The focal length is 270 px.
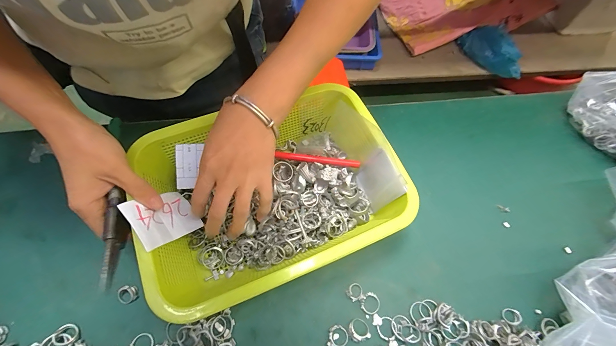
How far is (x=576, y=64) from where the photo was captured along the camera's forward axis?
119.2 cm

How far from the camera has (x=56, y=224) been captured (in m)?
0.328

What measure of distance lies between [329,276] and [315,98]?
0.705ft

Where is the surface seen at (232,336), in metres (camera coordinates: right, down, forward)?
(-0.078, 0.169, 0.283)

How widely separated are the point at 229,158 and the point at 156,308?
13.8 centimetres

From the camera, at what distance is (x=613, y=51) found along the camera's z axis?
1187 mm

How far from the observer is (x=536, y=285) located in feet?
1.037

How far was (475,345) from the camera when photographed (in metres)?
0.282

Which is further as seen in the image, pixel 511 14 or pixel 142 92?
pixel 511 14

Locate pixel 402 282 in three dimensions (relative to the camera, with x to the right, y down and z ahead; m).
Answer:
(0.109, 0.126, 0.316)

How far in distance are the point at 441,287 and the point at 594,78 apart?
0.392 m

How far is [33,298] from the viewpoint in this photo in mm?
293

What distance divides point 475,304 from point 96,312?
1.343 feet

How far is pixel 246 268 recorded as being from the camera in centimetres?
30.6

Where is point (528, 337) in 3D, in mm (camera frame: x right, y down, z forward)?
(227, 170, 283)

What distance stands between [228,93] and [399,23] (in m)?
1.165

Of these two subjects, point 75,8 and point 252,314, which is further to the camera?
point 252,314

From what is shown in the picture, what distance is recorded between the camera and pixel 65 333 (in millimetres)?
275

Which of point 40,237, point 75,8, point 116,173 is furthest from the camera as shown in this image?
point 40,237

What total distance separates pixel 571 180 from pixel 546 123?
9.4 centimetres

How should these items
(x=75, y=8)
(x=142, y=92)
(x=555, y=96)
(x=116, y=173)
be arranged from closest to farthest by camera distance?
(x=75, y=8) → (x=116, y=173) → (x=142, y=92) → (x=555, y=96)

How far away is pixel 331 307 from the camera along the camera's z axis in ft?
0.977

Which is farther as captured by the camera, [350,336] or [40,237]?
[40,237]
